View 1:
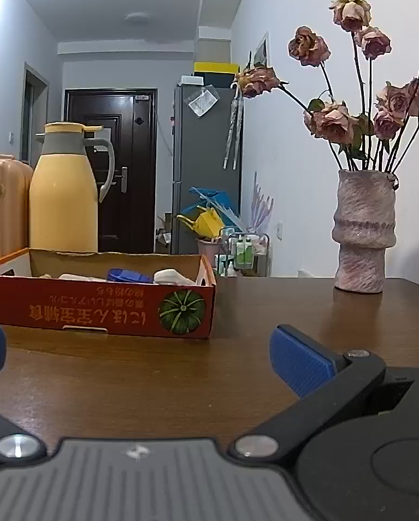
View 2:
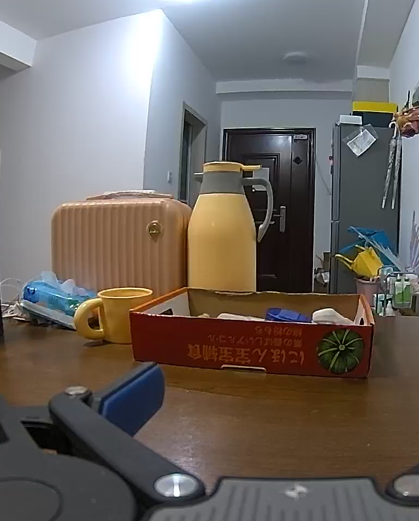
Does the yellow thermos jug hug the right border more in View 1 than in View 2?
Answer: no
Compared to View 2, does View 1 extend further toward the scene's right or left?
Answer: right
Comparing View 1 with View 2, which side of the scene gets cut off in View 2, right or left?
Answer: right
